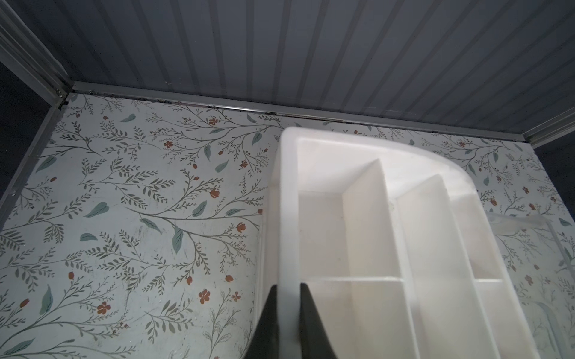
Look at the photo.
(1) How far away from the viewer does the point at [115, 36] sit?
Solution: about 344 millimeters
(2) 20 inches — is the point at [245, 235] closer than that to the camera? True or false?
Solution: true
